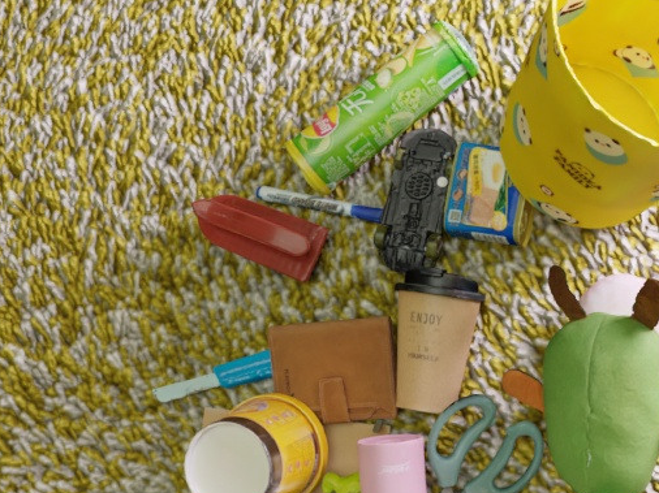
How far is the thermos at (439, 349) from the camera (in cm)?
120.8
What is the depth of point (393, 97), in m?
1.226
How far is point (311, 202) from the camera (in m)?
1.280
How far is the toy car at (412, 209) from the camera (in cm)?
125.3
